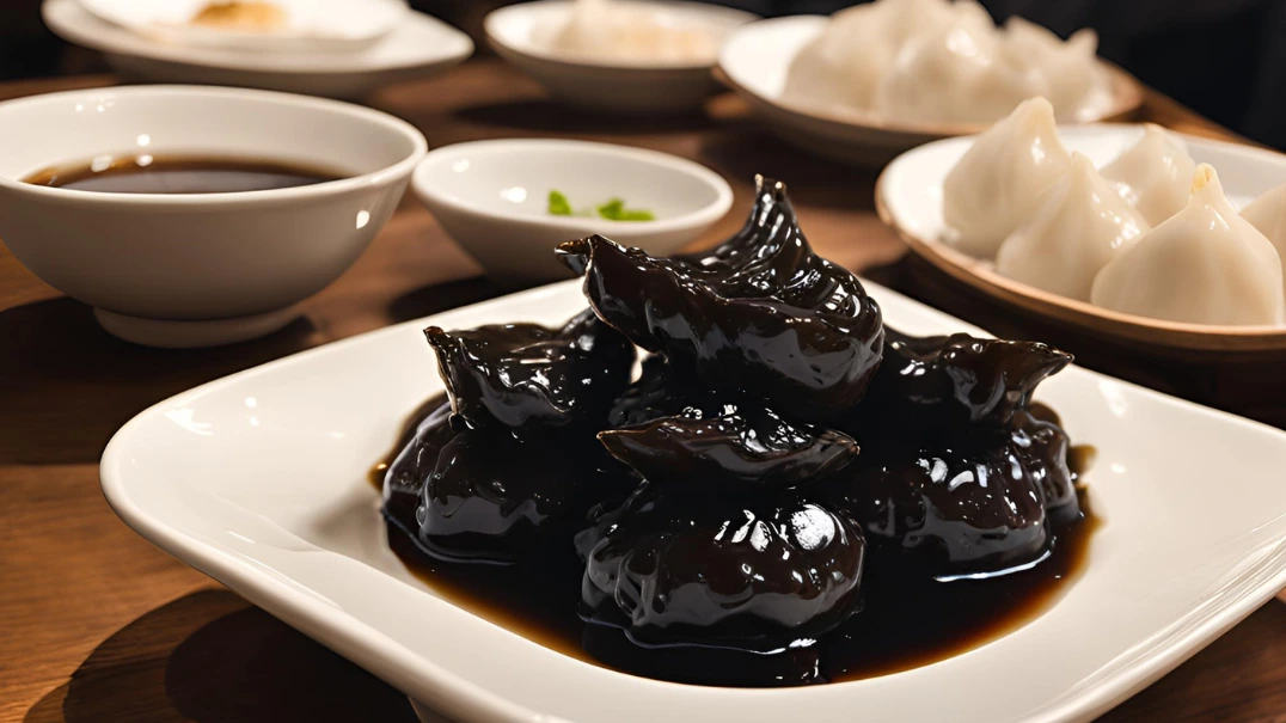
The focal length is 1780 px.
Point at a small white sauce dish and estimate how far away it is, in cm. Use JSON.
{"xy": [575, 170], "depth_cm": 59.4}
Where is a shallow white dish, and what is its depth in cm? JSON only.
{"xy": [843, 132], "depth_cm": 65.5}
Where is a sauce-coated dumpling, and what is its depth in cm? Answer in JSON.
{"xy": [746, 312], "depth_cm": 35.5}
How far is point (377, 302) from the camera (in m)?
0.527
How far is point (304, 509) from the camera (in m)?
0.377
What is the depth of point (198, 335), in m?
0.477
